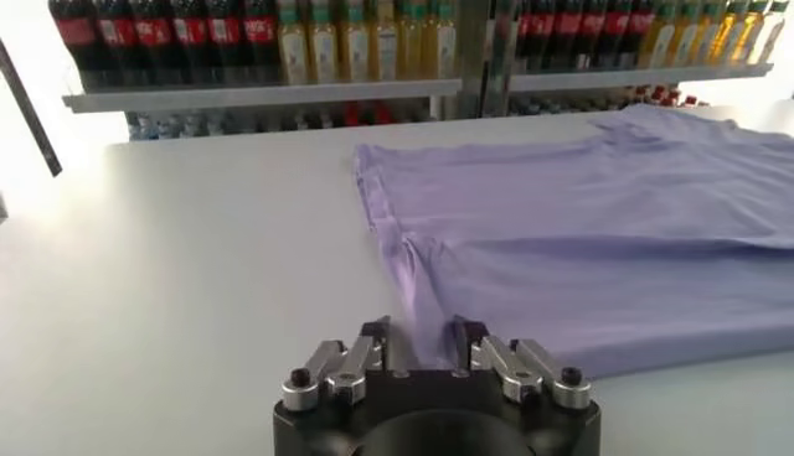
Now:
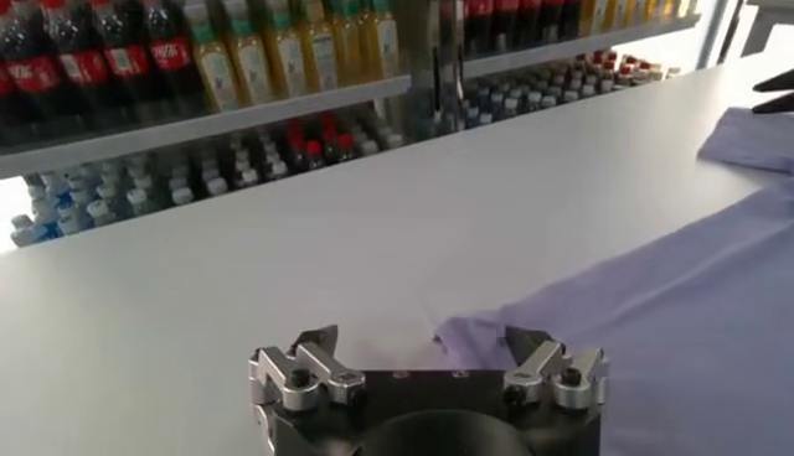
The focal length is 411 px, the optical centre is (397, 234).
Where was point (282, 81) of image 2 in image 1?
[347, 66]
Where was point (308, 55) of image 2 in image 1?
[373, 47]
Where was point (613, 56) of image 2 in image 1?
[675, 94]
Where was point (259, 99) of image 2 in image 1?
[325, 79]
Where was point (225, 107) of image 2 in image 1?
[295, 81]
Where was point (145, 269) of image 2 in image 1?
[202, 165]
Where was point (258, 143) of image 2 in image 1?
[318, 120]
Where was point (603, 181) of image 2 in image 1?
[574, 167]
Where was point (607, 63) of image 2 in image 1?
[666, 100]
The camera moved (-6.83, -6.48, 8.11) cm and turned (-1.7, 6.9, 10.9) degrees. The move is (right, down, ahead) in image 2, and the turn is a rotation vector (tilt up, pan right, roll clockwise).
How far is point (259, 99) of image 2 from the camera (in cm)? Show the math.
In image 1: (325, 79)
Lens distortion: small
Without the rotation = (325, 79) rotated by (1.7, -6.9, -10.9) degrees = (241, 82)
Disparity in x = 241 - 259 = -18 px
Pixels from centre = 241 - 397 = -156 px
Depth = (focal length · move right - pixels from centre · move ahead) / disparity = (411 · (-6.83) - (-156) · 8.11) / (-18) = (-2807.13 - (-1265.16)) / (-18) = -1541.97 / (-18) = 85.7 cm
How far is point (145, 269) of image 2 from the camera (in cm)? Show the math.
In image 1: (202, 165)
Lens distortion: small
Without the rotation = (202, 165) rotated by (1.7, -6.9, -10.9) degrees = (125, 193)
Disparity in y = 193 - 269 = -76 px
Pixels from centre = 193 - 234 = -41 px
Depth = (focal length · move down - pixels from centre · move ahead) / disparity = (411 · (-6.48) - (-41) · 8.11) / (-76) = (-2663.28 - (-332.51)) / (-76) = -2330.77 / (-76) = 30.7 cm
